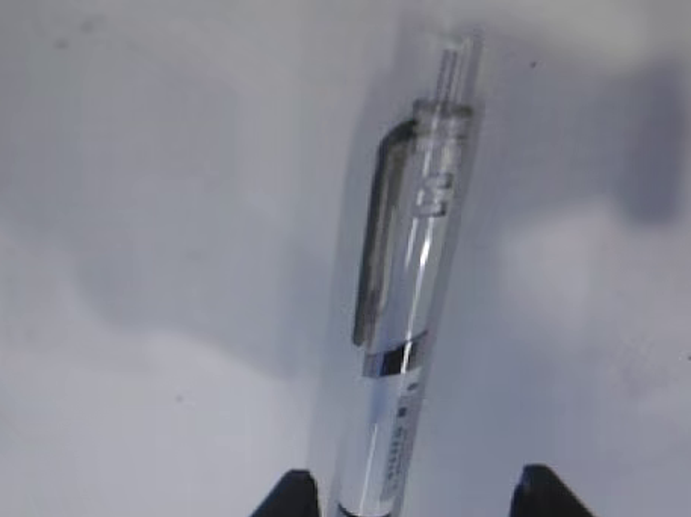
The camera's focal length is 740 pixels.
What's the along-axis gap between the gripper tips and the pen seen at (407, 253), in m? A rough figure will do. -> 0.03
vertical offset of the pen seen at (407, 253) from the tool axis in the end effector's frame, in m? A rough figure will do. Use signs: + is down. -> -0.03
